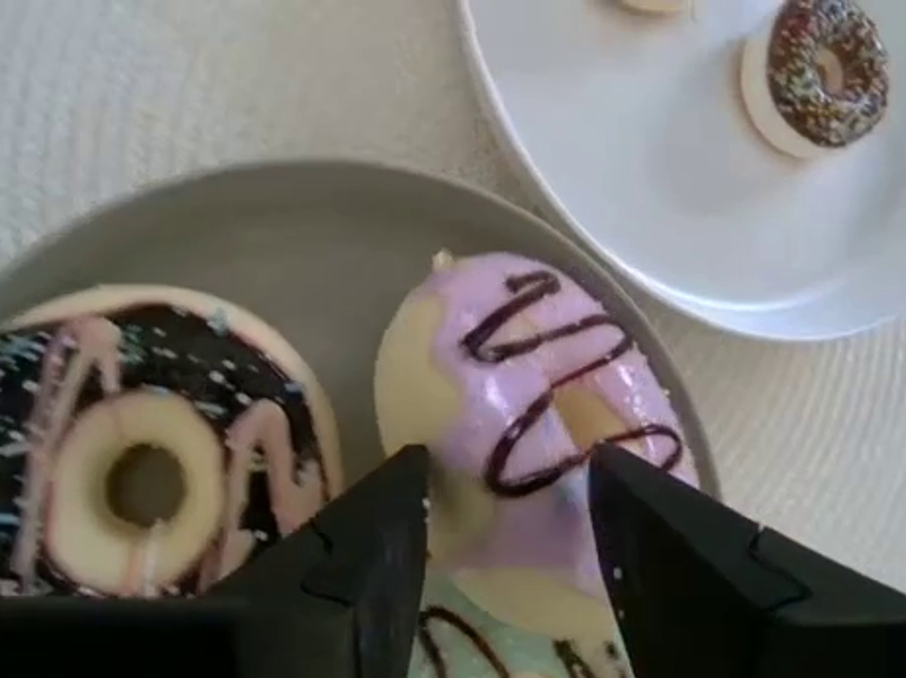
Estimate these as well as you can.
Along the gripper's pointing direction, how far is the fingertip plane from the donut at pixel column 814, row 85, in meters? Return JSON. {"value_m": 0.110}
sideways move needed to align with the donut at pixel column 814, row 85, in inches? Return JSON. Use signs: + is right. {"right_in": 4.1}
